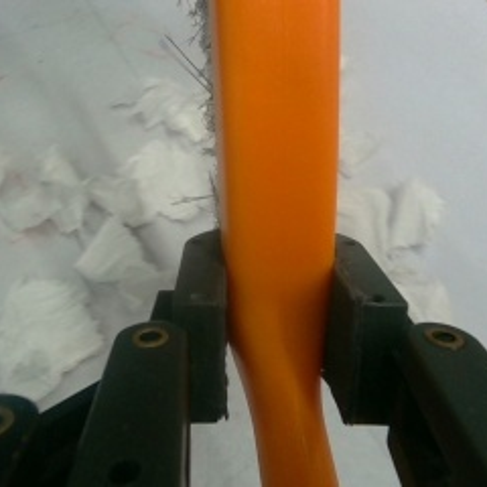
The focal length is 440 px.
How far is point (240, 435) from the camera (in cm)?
19.2
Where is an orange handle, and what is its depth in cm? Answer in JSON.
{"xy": [274, 35], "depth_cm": 7.6}
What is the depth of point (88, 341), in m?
0.201
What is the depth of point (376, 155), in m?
0.274
